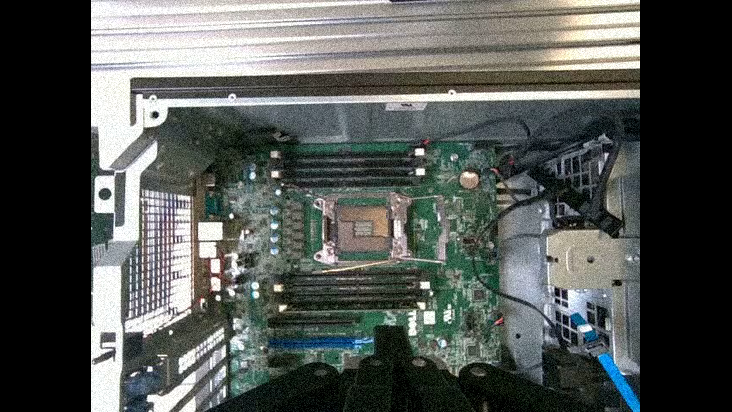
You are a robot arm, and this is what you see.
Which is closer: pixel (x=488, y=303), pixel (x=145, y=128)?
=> pixel (x=145, y=128)
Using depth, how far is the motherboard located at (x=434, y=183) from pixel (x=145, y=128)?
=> 25.9 cm
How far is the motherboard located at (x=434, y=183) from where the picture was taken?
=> 35.8 cm
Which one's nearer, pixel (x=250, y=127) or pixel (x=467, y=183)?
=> pixel (x=250, y=127)
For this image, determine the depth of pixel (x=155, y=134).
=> 22.2 cm
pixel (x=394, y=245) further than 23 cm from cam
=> yes
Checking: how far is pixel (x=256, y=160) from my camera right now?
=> 35.9 cm
